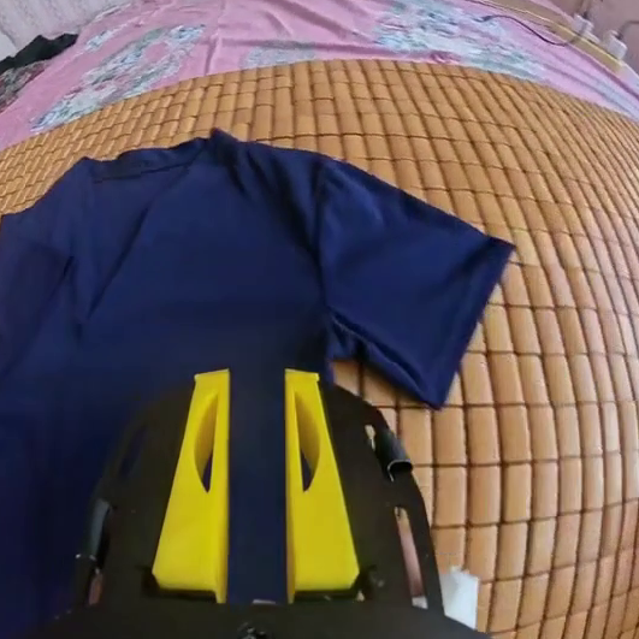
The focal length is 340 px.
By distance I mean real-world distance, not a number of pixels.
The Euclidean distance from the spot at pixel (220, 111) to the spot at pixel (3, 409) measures 47.2 centimeters.
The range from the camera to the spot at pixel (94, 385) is 26.1 centimeters.
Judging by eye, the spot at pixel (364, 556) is 5.7 centimeters from the camera.
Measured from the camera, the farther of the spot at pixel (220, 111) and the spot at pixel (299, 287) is the spot at pixel (220, 111).
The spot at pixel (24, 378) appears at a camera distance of 26.5 centimeters.
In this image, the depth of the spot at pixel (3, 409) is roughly 24.9 centimeters.
